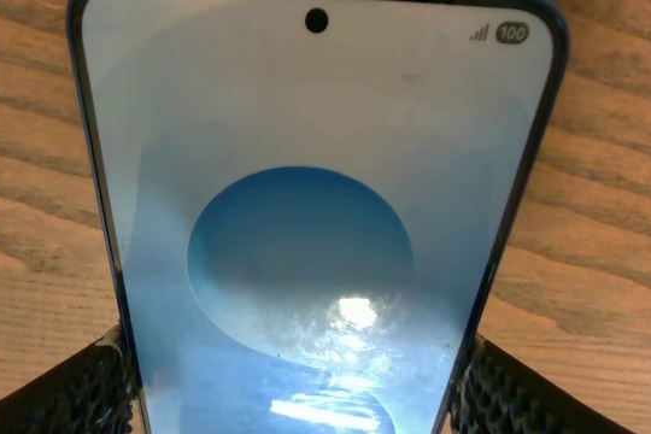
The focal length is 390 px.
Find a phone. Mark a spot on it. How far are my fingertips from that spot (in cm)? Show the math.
Where the fingertips would meet: at (294, 356), depth: about 9.5 cm
Phone: at (315, 128), depth: about 6.1 cm
Ahead = object depth - fingertip depth = 6.1 - 9.5 = -3.4 cm
Right of the fingertips: about 0.4 cm
Down from the fingertips: about -4.8 cm
Total distance = sqrt(ahead^2 + right^2 + down^2) = sqrt((-3.4)^2 + 0.4^2 + (-4.8)^2) = 5.9 cm
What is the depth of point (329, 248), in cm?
7.1
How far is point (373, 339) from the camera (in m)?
0.081
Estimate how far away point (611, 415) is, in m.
0.140
